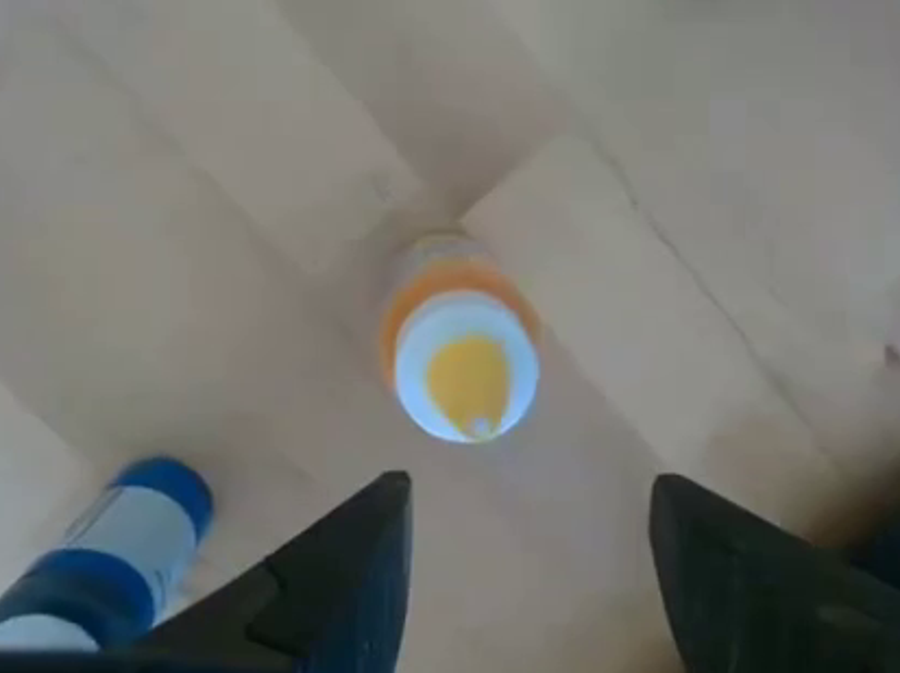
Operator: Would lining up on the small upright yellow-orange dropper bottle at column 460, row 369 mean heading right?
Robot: no
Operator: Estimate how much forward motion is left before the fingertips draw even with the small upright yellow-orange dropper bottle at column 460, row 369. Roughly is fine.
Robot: around 1 inch
